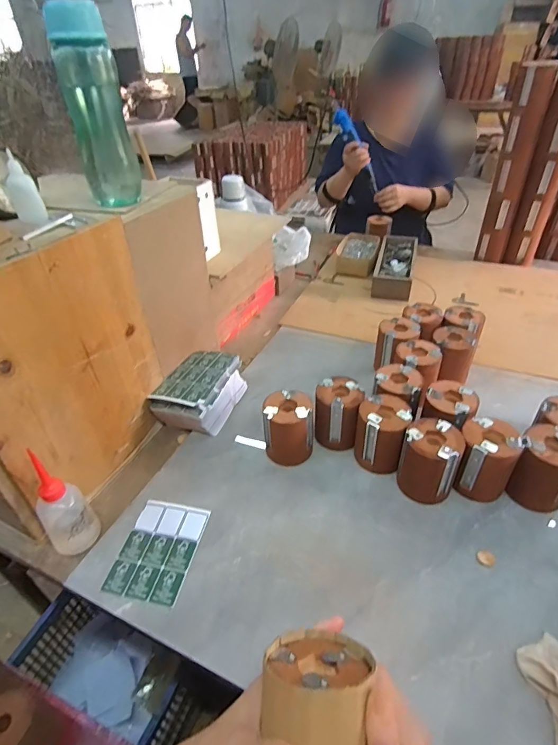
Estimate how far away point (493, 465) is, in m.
0.576
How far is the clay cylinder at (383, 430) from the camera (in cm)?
66.4
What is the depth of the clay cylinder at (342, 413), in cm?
70.2
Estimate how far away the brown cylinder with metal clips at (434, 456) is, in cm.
61.2
